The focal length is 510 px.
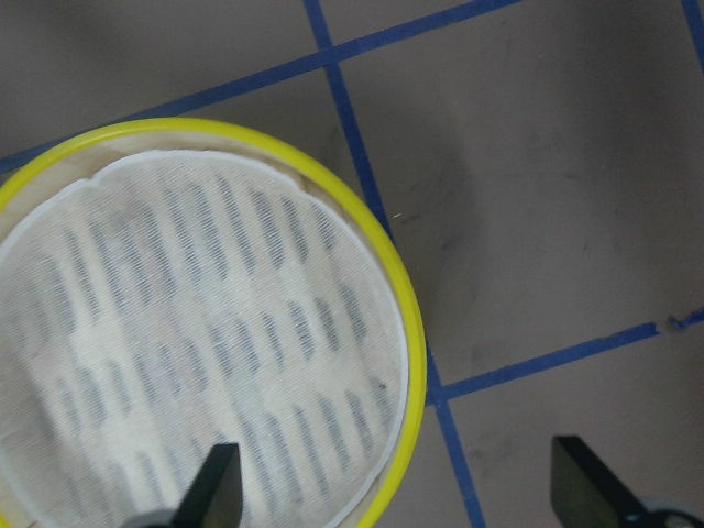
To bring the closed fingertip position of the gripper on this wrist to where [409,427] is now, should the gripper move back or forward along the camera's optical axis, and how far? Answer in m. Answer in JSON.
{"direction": "forward", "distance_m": 0.069}

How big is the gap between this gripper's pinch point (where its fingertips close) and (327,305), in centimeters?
10.2

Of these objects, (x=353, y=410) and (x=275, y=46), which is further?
(x=275, y=46)

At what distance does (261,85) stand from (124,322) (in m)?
0.176

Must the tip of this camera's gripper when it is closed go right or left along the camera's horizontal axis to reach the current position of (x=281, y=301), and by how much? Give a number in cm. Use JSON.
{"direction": "left", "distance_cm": 4.9}

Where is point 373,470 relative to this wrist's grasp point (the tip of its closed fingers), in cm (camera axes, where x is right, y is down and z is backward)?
(-0.4, 4.2, -8.8)

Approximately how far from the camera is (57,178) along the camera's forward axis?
23.0 cm

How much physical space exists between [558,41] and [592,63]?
2.7cm

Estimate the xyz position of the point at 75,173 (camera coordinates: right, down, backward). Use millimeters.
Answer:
(-130, -40, -232)

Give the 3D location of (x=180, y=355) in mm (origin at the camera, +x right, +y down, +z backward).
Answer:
(-89, 48, -254)

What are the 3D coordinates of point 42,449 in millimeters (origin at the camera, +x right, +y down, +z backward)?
(-157, 94, -251)

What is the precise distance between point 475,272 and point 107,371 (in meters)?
0.227

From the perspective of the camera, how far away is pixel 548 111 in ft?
1.098

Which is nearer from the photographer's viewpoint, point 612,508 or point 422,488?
point 612,508

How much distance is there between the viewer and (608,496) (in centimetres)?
11.3

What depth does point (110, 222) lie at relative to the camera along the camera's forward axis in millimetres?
251

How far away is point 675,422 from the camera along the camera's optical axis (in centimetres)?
34.3

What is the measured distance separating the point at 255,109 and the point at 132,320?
0.526ft

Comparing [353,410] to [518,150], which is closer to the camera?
[353,410]

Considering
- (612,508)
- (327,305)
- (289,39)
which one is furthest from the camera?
(289,39)

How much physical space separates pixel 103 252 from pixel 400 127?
195 mm

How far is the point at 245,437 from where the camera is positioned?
254 millimetres

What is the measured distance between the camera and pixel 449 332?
1.121 ft

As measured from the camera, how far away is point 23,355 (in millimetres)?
252

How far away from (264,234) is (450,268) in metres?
0.141

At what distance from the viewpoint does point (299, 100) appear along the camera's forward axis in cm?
33.6

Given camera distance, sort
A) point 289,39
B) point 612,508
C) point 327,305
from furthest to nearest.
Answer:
point 289,39
point 327,305
point 612,508
